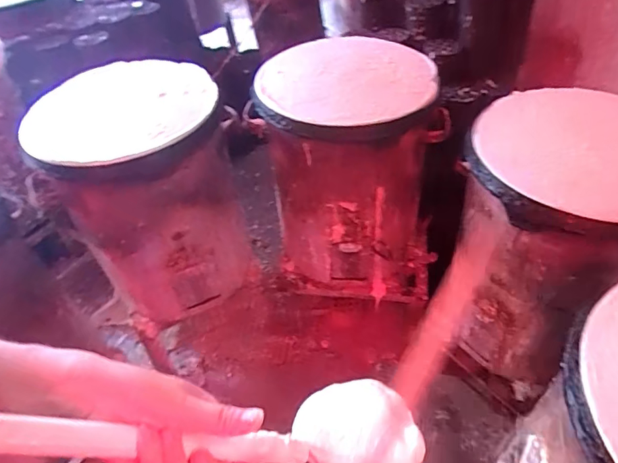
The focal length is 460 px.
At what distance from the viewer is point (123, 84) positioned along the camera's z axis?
3.254 ft

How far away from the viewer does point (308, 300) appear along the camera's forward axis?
57.47 inches

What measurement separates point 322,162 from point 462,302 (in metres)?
0.41

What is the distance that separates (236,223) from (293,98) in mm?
366

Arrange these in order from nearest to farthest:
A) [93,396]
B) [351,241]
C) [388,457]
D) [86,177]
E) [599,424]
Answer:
[93,396] → [388,457] → [599,424] → [86,177] → [351,241]

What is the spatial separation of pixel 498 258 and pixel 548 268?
0.08 metres

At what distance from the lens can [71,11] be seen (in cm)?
150.8

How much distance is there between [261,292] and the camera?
1.45 meters

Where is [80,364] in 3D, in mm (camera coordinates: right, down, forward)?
(-162, 94, 338)

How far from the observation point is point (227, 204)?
1.09 meters

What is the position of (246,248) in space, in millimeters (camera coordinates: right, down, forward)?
(-168, 46, 1253)

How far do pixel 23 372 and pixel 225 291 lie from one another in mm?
862

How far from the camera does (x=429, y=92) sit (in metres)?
0.87

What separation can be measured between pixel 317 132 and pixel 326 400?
1.800 ft

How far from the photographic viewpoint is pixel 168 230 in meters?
0.97

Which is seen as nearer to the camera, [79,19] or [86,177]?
[86,177]

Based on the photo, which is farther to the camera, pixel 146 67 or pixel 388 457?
pixel 146 67

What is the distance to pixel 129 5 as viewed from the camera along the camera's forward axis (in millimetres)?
1554

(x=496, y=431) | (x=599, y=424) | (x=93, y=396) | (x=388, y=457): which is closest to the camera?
(x=93, y=396)

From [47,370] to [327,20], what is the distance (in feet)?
7.63

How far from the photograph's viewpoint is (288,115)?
877mm

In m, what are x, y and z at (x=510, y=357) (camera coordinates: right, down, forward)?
(0.415, 0.258, 0.937)

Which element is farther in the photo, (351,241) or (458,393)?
(458,393)
